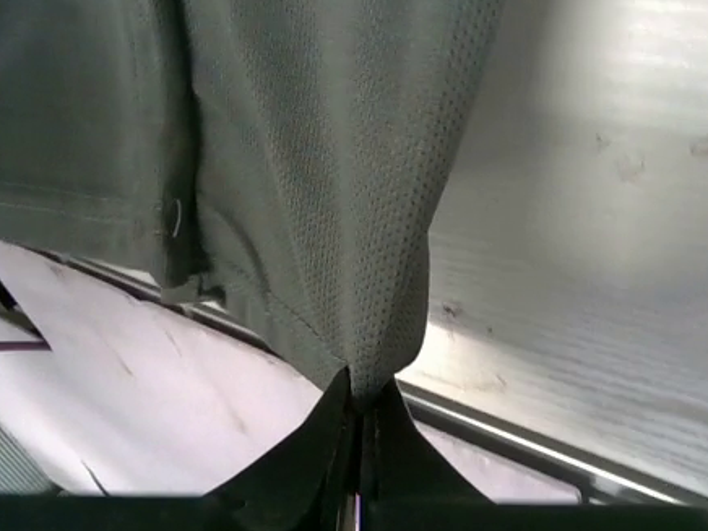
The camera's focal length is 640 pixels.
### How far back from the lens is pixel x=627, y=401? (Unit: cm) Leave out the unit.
16.3

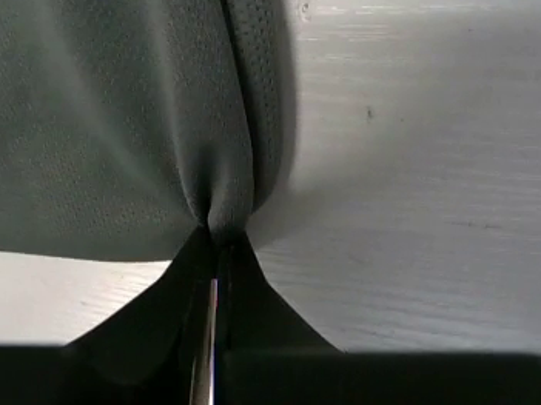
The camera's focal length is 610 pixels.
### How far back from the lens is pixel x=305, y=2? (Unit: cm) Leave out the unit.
10.2

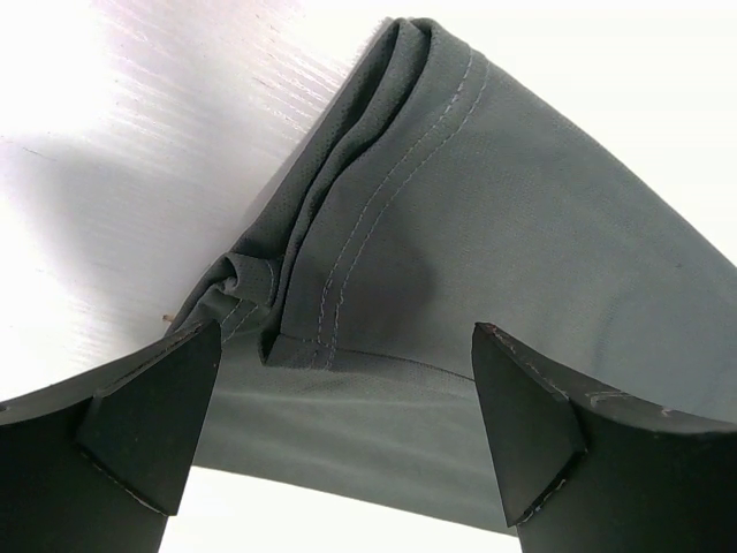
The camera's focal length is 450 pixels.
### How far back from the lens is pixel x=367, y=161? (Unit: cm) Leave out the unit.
13.9

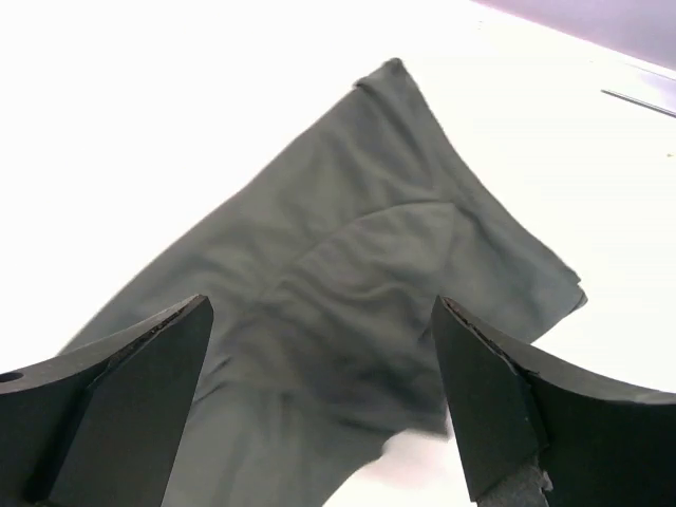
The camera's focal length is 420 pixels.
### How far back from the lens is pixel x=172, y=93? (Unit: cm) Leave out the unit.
30.3

